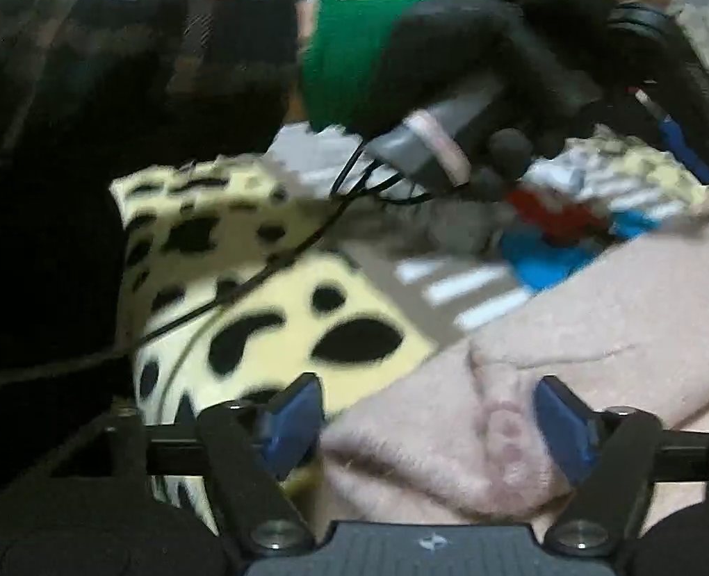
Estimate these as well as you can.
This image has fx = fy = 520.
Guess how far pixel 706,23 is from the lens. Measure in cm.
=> It's roughly 114.9 cm from the lens.
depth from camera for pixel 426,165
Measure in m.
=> Maybe 0.219 m.
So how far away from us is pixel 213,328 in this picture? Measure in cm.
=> About 21.0 cm from the camera.
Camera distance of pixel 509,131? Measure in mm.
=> About 218 mm from the camera.
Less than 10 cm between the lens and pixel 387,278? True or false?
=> False.
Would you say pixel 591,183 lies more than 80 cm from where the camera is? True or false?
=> False.
